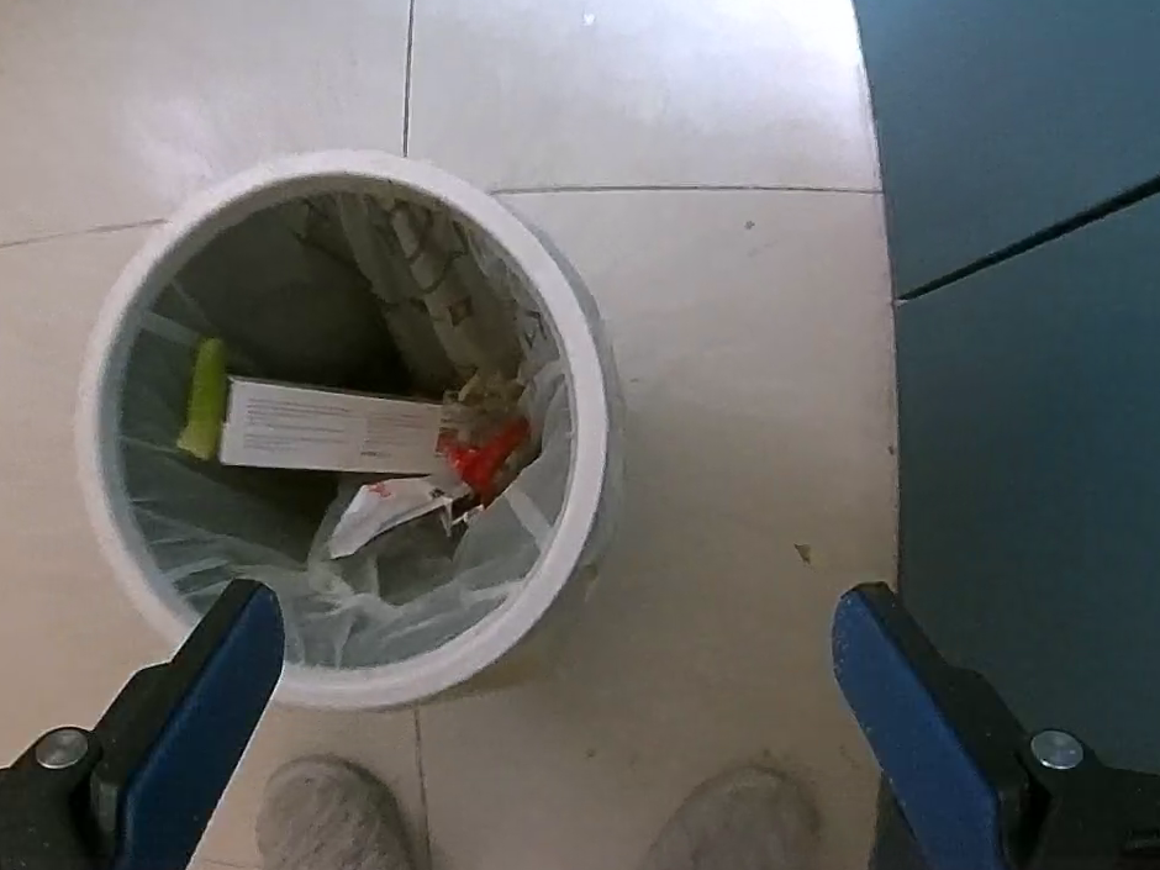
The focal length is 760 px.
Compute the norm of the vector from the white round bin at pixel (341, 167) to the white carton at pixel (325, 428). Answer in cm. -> around 15.5 centimeters
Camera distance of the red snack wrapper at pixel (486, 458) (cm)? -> around 43.2 centimeters
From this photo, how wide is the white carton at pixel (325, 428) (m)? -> around 0.046 meters
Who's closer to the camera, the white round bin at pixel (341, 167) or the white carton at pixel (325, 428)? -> the white round bin
